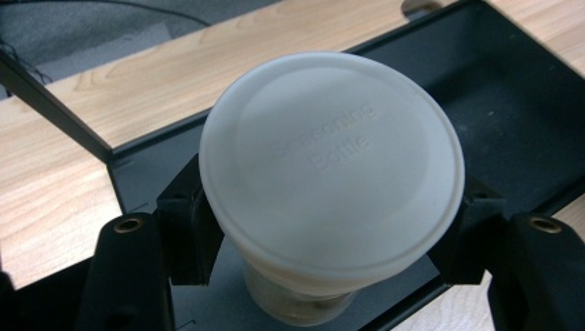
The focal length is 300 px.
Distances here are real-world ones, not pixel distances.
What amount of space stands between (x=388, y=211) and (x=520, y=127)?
10.89 inches

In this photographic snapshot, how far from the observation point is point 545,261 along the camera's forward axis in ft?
0.192

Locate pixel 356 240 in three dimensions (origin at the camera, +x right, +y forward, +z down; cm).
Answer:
(1.4, 6.4, 1.6)

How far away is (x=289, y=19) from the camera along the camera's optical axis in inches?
13.47

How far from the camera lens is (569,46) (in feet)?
1.049

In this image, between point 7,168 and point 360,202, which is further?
point 7,168

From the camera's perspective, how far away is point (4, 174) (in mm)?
248

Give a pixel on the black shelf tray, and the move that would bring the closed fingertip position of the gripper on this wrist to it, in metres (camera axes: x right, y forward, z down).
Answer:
[524,104], offset (0.210, 0.167, -0.066)

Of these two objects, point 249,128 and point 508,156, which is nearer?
point 249,128

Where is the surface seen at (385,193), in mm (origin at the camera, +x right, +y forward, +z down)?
(21, 69, 6)

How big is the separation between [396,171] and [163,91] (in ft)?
1.004

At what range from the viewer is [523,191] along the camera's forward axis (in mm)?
240

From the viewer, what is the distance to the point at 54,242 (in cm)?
22.5

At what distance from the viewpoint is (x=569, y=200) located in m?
0.239

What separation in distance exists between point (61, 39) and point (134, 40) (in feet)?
1.218

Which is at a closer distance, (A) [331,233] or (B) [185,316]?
(A) [331,233]

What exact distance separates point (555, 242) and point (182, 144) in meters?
0.265

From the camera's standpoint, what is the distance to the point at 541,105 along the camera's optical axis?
0.280 meters
